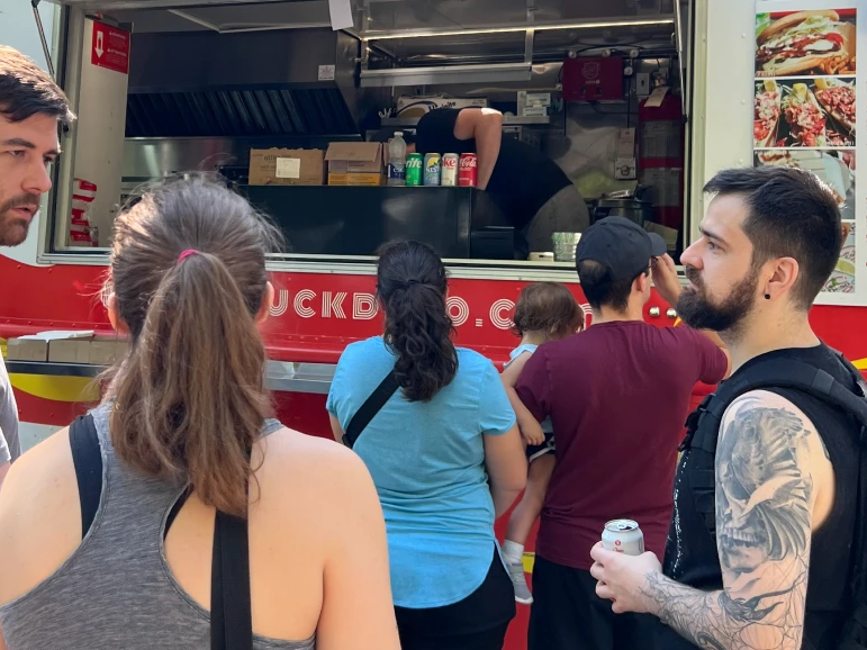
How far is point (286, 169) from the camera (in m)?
5.29
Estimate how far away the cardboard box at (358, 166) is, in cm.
523.0
